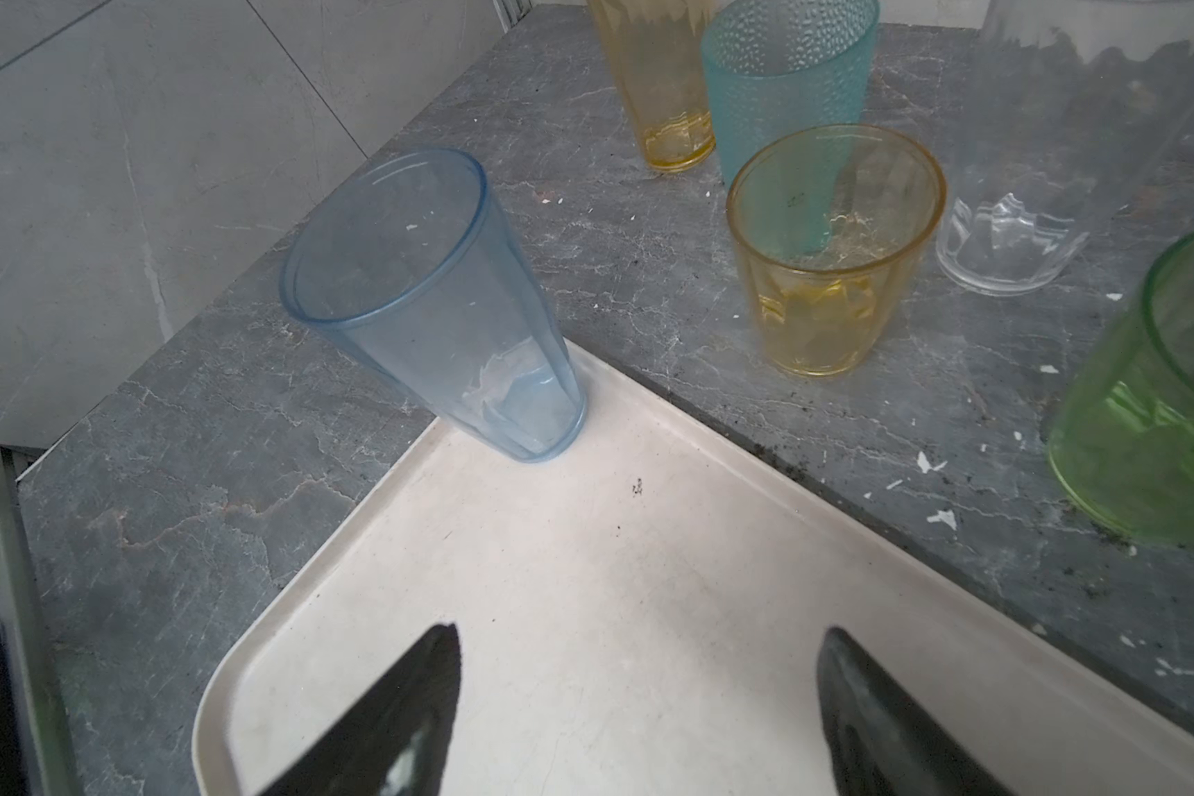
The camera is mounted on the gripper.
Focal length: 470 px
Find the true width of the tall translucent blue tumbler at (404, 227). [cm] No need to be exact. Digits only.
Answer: 7
